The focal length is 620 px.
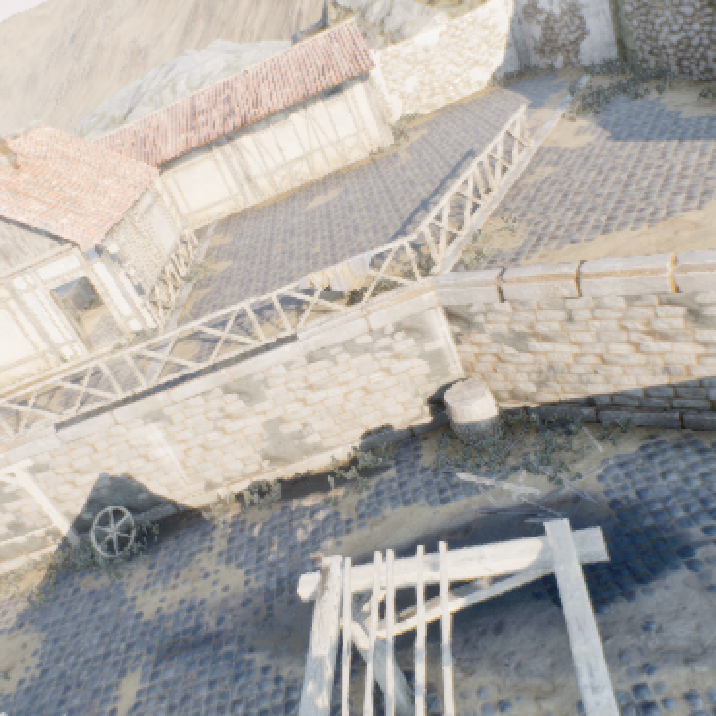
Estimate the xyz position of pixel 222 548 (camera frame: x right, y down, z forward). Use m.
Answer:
(-3.04, 4.14, 13.65)

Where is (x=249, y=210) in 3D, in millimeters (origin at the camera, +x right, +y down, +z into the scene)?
(-4343, -5836, 23846)

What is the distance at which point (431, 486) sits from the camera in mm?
12985

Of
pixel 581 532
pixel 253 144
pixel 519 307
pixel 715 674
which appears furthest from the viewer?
pixel 253 144

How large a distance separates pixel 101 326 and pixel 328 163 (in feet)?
35.0

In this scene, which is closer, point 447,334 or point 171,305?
point 447,334

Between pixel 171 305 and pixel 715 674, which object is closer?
pixel 715 674

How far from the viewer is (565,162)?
15736mm

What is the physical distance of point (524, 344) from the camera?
12.6 metres

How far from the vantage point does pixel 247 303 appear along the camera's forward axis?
1267cm

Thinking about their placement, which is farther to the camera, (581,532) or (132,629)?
(132,629)

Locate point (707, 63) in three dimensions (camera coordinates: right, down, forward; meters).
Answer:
(8.85, -7.59, 16.31)

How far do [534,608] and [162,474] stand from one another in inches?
344

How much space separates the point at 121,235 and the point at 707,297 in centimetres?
1357

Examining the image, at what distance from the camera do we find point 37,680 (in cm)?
1237

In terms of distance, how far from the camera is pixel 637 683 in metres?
8.75

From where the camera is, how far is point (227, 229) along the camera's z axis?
892 inches

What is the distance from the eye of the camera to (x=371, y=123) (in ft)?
75.7

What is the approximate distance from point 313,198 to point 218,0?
6373cm

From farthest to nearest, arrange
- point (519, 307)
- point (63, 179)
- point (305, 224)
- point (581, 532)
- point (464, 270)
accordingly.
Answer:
point (305, 224), point (63, 179), point (464, 270), point (519, 307), point (581, 532)

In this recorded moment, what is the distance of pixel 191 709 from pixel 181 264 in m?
13.5

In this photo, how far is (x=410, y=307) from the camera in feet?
42.0

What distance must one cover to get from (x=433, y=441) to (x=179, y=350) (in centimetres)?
645
